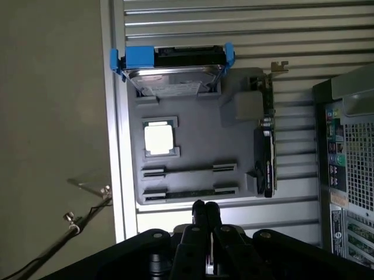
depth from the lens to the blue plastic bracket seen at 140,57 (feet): 0.7
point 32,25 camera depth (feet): 4.1
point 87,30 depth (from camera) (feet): 4.1
